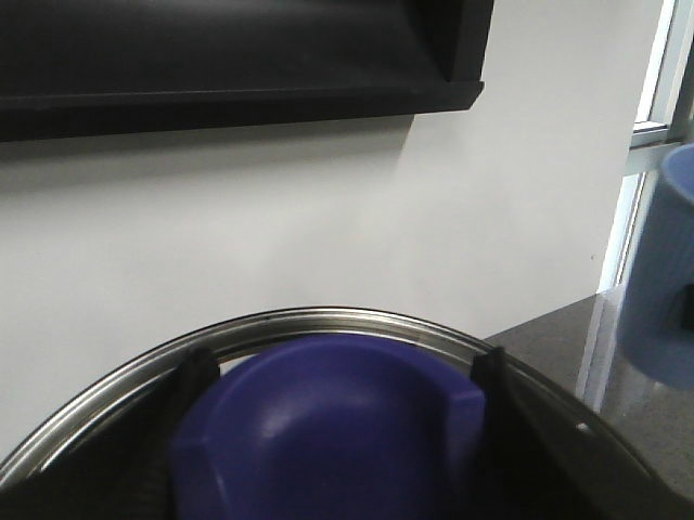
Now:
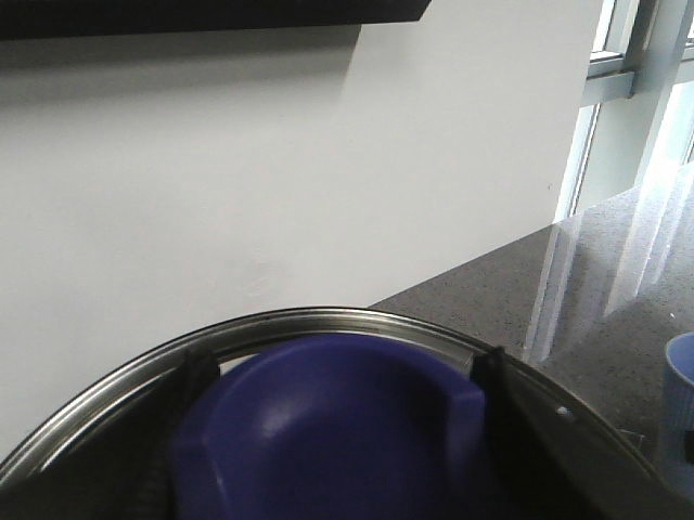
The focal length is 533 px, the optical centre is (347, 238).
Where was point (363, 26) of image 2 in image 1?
[416, 115]
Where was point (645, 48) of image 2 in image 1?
[691, 118]
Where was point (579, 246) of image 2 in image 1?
[624, 316]
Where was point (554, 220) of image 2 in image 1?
[598, 290]
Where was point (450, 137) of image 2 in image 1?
[495, 208]
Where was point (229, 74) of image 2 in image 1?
[299, 153]
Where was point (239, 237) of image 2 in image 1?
[297, 296]
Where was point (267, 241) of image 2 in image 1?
[321, 300]
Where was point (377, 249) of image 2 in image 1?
[423, 312]
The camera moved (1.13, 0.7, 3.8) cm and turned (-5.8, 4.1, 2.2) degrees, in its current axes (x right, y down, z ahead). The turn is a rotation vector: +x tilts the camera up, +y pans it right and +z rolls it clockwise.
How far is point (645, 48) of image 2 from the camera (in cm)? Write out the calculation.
Match in image 1: (691, 118)
Lens distortion: small
Corrected for the turn = (691, 118) rotated by (5.8, -4.1, -2.2) degrees = (642, 54)
Parallax in y = 54 − 48 = 6 px, too small to triangulate
Estimated depth ≈ 148.7 cm
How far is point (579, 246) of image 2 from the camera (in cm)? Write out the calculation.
Match in image 1: (624, 316)
Lens distortion: small
Corrected for the turn = (624, 316) rotated by (5.8, -4.1, -2.2) degrees = (577, 250)
Parallax in y = 250 − 246 = 4 px, too small to triangulate
Estimated depth ≈ 76.0 cm
